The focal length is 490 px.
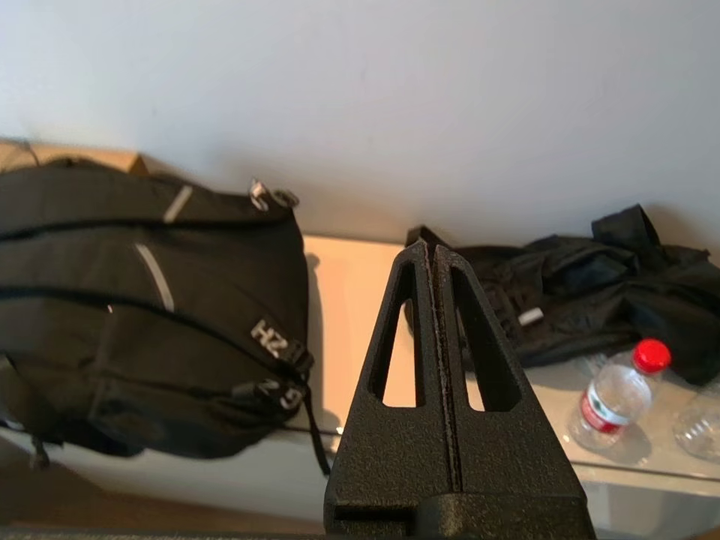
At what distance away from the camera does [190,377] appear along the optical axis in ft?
1.621

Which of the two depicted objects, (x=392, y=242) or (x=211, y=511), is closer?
(x=392, y=242)

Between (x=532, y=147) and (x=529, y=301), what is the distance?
209 mm

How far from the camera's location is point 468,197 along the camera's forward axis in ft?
2.409

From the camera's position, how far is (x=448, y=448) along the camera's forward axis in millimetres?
76

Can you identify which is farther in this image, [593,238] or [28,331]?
[593,238]

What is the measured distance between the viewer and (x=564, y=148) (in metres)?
0.637

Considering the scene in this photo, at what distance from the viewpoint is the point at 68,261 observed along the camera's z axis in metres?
0.494

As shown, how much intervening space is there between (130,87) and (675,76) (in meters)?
0.690

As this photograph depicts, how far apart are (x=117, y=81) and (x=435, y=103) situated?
1.407 ft

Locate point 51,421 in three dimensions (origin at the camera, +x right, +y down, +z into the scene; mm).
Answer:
(-284, 140, 463)

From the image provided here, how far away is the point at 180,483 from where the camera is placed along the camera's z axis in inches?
39.31

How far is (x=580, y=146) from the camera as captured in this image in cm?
63.0

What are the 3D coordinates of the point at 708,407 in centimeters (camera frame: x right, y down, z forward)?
(42.5, 16.8, 56.0)

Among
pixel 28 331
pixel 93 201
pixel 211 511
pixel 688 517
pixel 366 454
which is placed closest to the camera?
pixel 366 454

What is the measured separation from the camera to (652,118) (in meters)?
0.581

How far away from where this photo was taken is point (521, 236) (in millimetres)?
778

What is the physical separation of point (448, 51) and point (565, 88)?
0.487ft

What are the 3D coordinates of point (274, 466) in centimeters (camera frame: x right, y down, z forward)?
(-13.2, 31.0, 76.8)

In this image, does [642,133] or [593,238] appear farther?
[593,238]

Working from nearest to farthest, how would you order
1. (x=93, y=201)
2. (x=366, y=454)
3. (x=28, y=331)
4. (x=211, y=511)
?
(x=366, y=454), (x=28, y=331), (x=93, y=201), (x=211, y=511)

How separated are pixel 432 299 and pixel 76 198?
1.846 ft

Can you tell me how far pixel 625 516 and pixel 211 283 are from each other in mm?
679
